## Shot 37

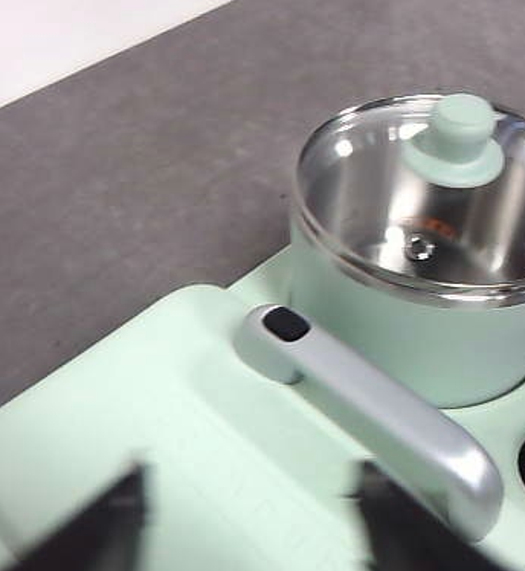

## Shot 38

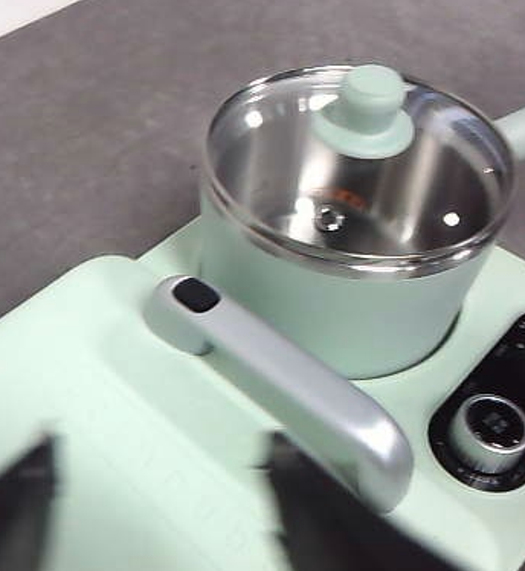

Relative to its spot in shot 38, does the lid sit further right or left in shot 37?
Right
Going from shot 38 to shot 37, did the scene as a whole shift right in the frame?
Yes
